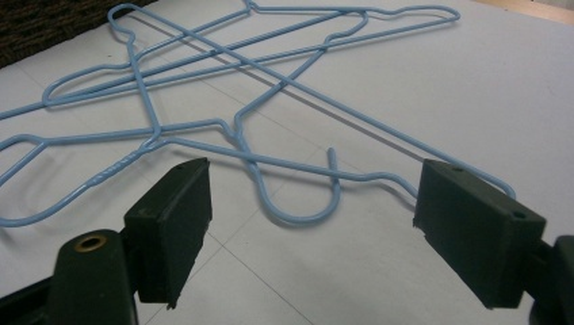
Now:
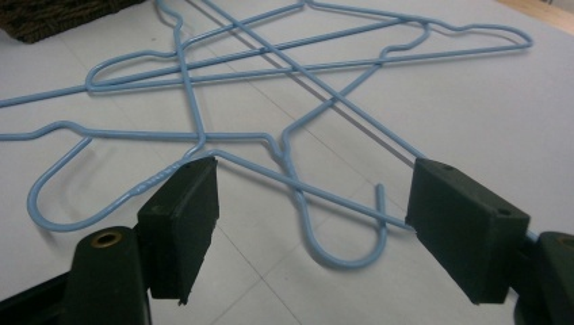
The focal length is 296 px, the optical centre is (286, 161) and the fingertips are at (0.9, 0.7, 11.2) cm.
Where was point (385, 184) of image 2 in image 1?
[336, 148]
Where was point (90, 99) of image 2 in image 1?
[48, 114]
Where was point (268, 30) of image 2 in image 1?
[218, 35]
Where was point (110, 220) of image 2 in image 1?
[67, 212]
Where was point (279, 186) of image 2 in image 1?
[234, 162]
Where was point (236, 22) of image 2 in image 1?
[186, 31]
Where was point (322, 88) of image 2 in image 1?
[272, 76]
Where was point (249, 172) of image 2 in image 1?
[203, 152]
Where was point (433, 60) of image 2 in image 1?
[373, 40]
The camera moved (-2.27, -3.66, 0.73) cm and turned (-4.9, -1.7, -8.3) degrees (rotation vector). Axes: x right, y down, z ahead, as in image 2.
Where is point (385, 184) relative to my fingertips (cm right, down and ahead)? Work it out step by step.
Same point in image 1: (336, 148)
Lens distortion: small
Without the rotation = (336, 148) rotated by (4.9, 1.7, 8.3) degrees = (349, 131)
Parallax in y = 131 - 184 = -53 px
Pixels from centre = 131 - 161 = -30 px
Depth = (focal length * move down - pixels from centre * move ahead) / parallax = (296 * (-3.66) - (-30) * 0.73) / (-53) = (-1083.36 - (-21.9)) / (-53) = -1061.46 / (-53) = 20.0 cm
Right of the camera = (x - centre x) * depth / focal length = (385 - 286) * 20.0 / 296 = 6.7 cm
Down from the camera = (y - centre y) * depth / focal length = (184 - 161) * 20.0 / 296 = 1.6 cm
Offset = (right, down, depth) - fingertips = (6.7, 1.6, 20.0) - (0.9, 0.7, 11.2) = (5.8, 0.9, 8.8) cm
Between the fingers? no
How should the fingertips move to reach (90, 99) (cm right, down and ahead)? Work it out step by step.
Same point in image 1: (48, 114)
Lens distortion: small
Without the rotation = (48, 114) rotated by (4.9, 1.7, 8.3) degrees = (68, 56)
Parallax in y = 56 - 99 = -43 px
Pixels from centre = 56 - 161 = -105 px
Depth = (focal length * move down - pixels from centre * move ahead) / parallax = (296 * (-3.66) - (-105) * 0.73) / (-43) = (-1083.36 - (-76.65)) / (-43) = -1006.71 / (-43) = 23.4 cm
Right of the camera ≈ -15.8 cm
Down from the camera ≈ -5.0 cm
Offset = (right, down, depth) - fingertips = (-15.8, -5.0, 23.4) - (0.9, 0.7, 11.2) = (-16.7, -5.7, 12.2) cm
Between the fingers? no
